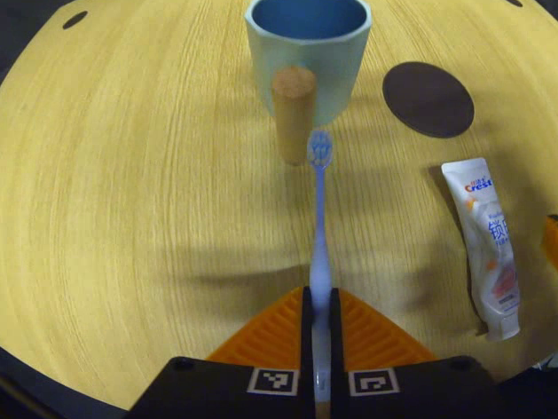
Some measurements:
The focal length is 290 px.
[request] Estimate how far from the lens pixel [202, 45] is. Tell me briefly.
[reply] Pixel [202, 45] appears at a camera distance of 25.8cm.
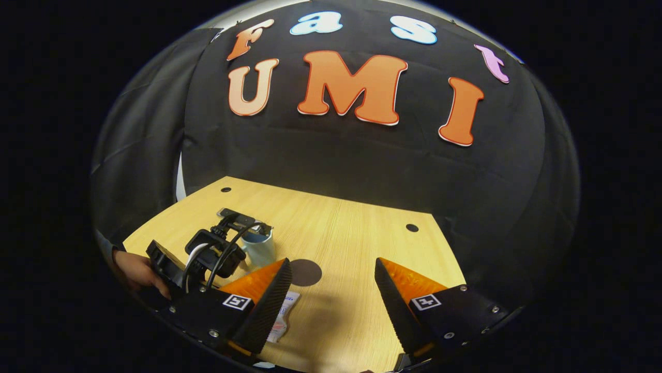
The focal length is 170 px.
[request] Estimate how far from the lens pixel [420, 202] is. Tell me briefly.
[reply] Pixel [420, 202] appears at a camera distance of 59.5cm.
